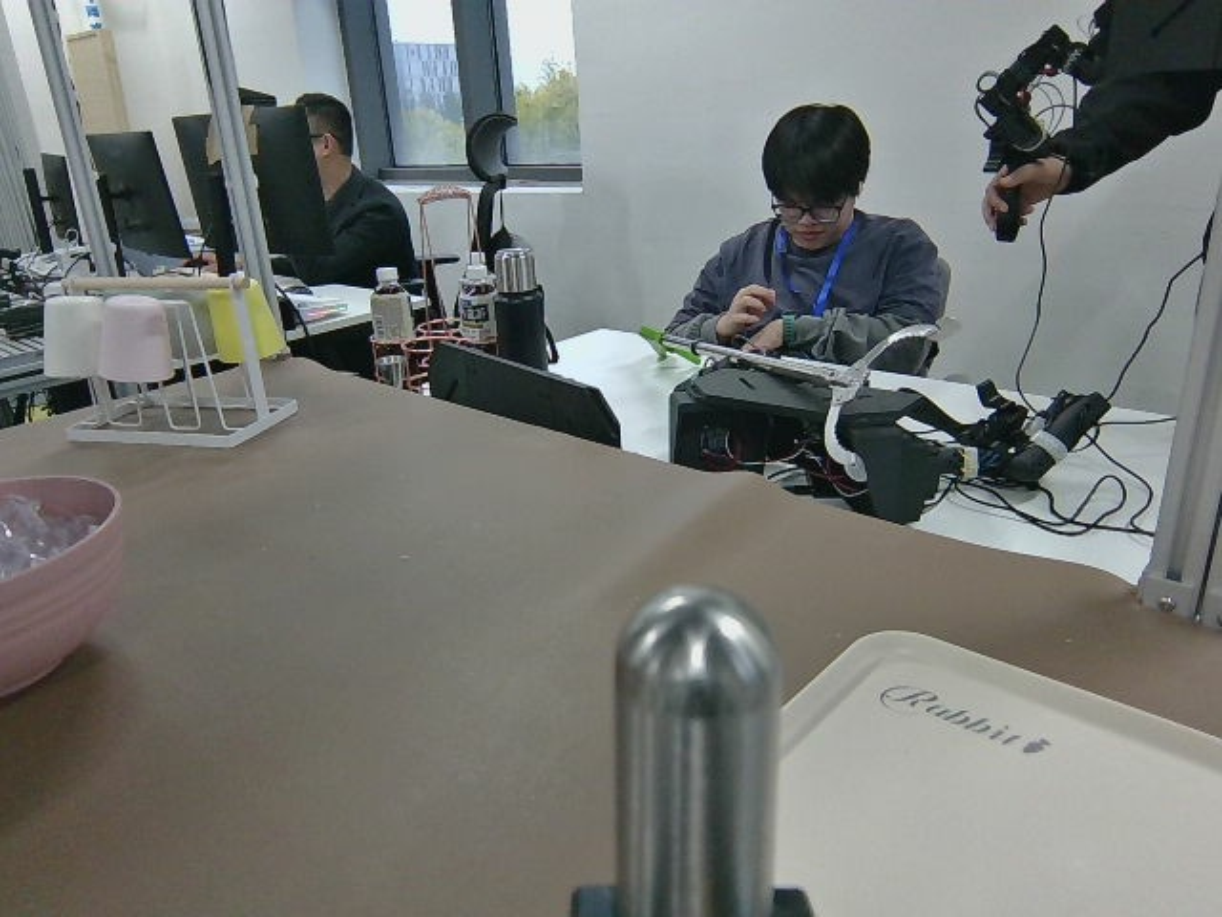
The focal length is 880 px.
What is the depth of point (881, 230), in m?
1.82
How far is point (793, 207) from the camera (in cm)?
178.5
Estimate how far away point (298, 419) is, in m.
1.05
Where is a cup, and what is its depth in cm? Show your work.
Pixel: (134, 348)
Endpoints: (135, 295), (135, 381)
Apparent size = 381 - 295 = 86 px
Physical size ~ 9.2 cm
Distance = focal length * physical size / apparent size = 880 * 9.2 / 86 = 94.1 cm
